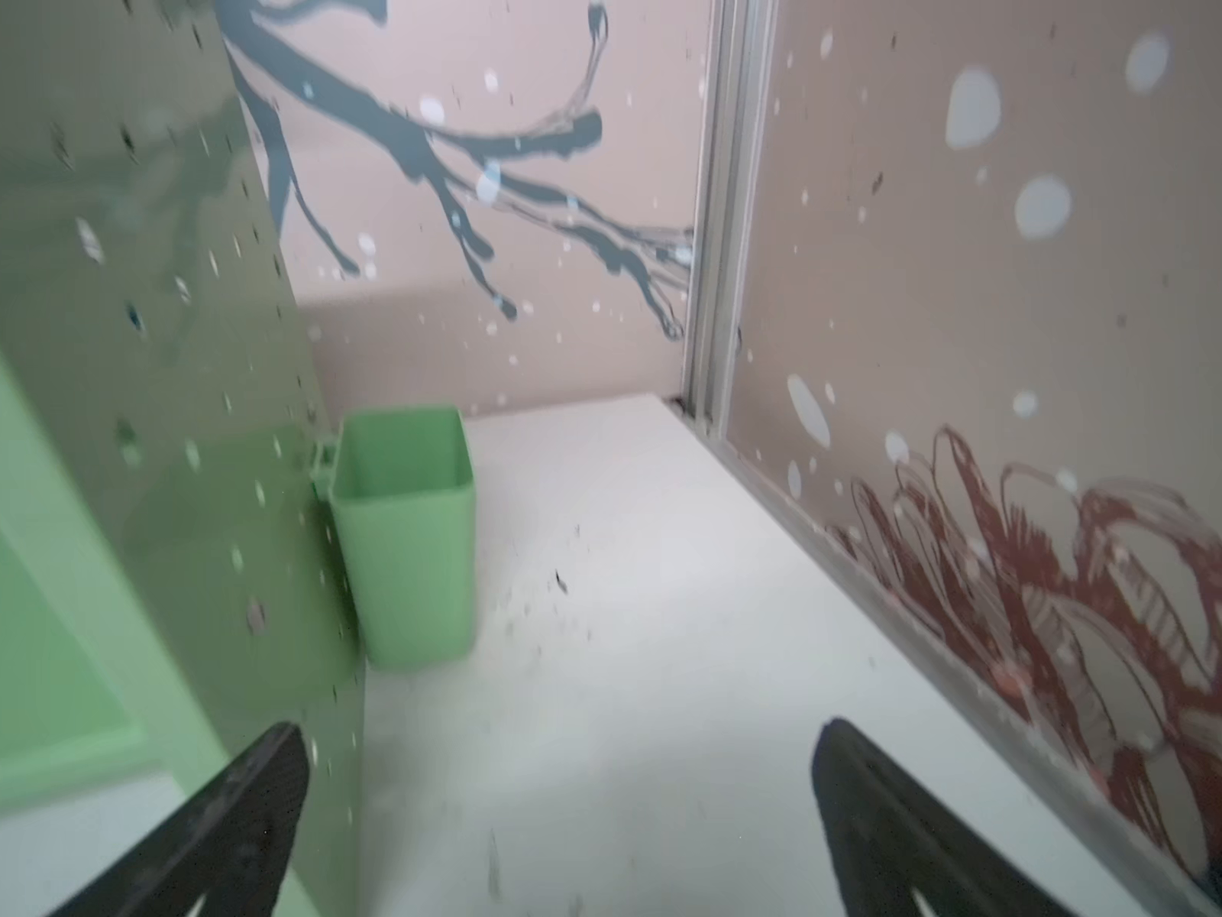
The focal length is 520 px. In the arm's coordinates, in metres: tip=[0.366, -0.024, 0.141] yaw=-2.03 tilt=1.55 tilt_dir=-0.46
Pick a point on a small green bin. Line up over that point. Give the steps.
Small green bin: at (406, 532)
Where the gripper would land: below the picture
Offset right in the picture ~ -0.064 m
Offset up in the picture ~ 0.117 m
Picture right, in the arm's axes = (cos(yaw), sin(yaw)) = (cos(-2.03), sin(-2.03)) = (-0.443, -0.896)
Picture up, in the arm's axes = (-sin(yaw), cos(yaw)) = (0.896, -0.443)
Move = offset right * picture right + offset up * picture up = -0.064 * (-0.443, -0.896) + 0.117 * (0.896, -0.443) = (0.133, 0.006) m
Goal = tip + move = (0.366, -0.024) + (0.133, 0.006) = (0.499, -0.018) m
Length of the move = sqrt(0.133**2 + 0.006**2) = 0.133 m
Lined up before the move (within 0.02 m)? 0.133 >= 0.02, so no
